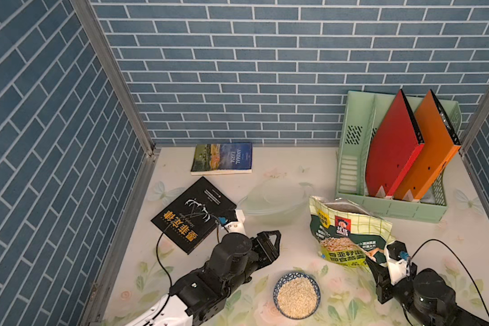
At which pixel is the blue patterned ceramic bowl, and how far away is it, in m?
(297, 296), 0.810 m
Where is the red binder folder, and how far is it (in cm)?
(399, 134), 82.9 cm
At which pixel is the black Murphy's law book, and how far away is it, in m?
(188, 219), 0.987 m
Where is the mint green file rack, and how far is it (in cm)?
(363, 110), 104.1 cm
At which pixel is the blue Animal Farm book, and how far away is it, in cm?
(208, 158), 118.0 cm
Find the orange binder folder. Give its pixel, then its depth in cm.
(437, 133), 87.8 cm
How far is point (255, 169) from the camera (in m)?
1.145
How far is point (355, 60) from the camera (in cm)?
100.1
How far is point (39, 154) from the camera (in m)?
0.729
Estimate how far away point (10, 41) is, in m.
0.655
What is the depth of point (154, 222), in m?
0.967
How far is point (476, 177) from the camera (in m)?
1.206
